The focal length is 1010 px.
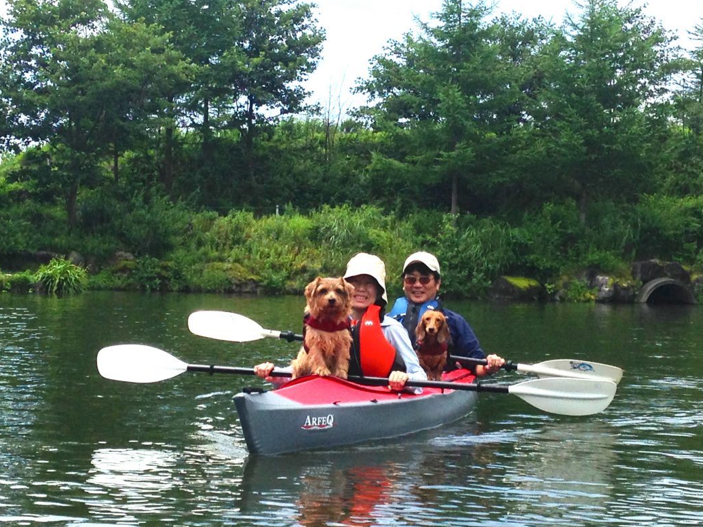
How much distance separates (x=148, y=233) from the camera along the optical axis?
32.4m

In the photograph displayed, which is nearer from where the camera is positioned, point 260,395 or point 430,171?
point 260,395

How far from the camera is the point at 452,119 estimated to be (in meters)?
33.9

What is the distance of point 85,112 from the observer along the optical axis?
106 feet

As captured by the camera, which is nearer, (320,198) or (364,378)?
(364,378)

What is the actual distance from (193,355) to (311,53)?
25.0m

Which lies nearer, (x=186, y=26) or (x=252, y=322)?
(x=252, y=322)

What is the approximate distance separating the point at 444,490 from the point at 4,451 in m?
3.62

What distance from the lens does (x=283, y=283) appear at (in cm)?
3134

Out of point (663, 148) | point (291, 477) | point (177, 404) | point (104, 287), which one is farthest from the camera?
point (663, 148)

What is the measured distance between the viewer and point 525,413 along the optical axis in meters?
11.5

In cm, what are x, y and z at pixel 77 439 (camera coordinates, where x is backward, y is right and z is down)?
(-890, -243, 155)

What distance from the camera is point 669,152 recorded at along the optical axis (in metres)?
35.9

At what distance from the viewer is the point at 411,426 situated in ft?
31.7

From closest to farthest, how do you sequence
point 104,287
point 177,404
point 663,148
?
point 177,404
point 104,287
point 663,148

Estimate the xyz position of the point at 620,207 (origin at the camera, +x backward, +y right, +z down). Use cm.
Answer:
(-3646, 969, -200)

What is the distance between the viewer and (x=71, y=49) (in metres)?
31.2

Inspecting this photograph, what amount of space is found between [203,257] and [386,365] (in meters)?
23.5

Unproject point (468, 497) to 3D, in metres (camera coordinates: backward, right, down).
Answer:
(-7.30, 0.85, 1.69)

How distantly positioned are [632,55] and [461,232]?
8.79m

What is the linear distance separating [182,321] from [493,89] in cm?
1831

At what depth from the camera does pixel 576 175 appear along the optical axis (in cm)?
3597

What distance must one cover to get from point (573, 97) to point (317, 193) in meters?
10.4
